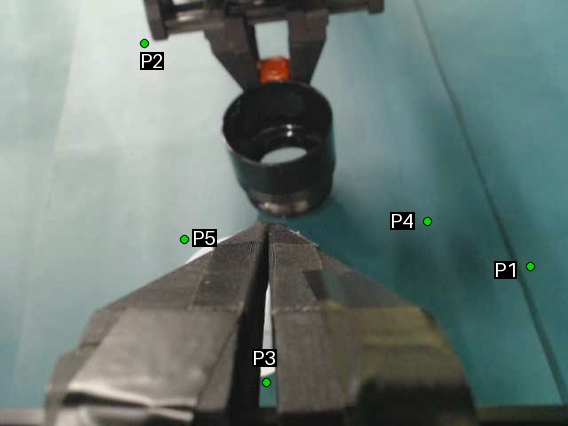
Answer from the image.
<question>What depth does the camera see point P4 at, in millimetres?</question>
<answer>Roughly 402 millimeters</answer>
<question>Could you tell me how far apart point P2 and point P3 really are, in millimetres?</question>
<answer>Roughly 377 millimeters</answer>
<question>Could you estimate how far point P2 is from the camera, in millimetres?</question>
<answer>Roughly 548 millimeters</answer>
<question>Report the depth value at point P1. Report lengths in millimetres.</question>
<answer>Roughly 375 millimeters</answer>
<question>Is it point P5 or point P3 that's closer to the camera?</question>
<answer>Point P3</answer>
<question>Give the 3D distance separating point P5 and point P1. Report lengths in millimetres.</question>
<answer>Roughly 245 millimeters</answer>
